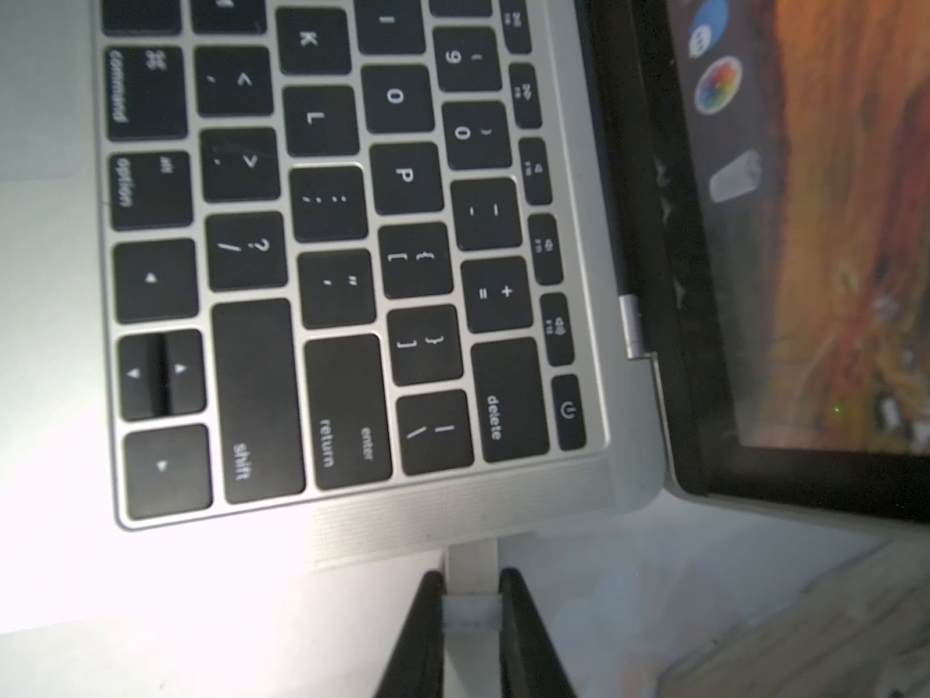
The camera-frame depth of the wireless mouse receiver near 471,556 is 91 millimeters.
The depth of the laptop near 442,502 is 88 millimeters.
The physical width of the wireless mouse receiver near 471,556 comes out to 13 millimeters.
